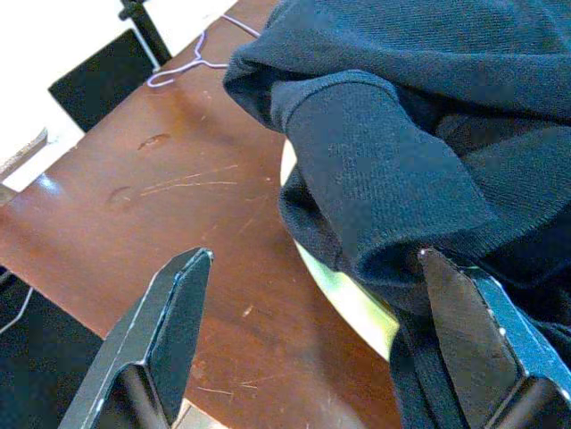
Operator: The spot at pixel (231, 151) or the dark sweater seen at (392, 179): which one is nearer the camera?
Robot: dark sweater seen at (392, 179)
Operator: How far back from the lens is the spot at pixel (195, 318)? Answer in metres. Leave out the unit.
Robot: 0.094
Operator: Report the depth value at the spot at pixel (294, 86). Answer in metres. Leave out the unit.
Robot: 0.152
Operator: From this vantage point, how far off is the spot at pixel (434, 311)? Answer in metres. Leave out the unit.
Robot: 0.095
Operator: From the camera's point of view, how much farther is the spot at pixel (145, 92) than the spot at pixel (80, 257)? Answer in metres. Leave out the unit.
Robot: 0.234
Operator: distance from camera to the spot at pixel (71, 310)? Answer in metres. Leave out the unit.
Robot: 0.339
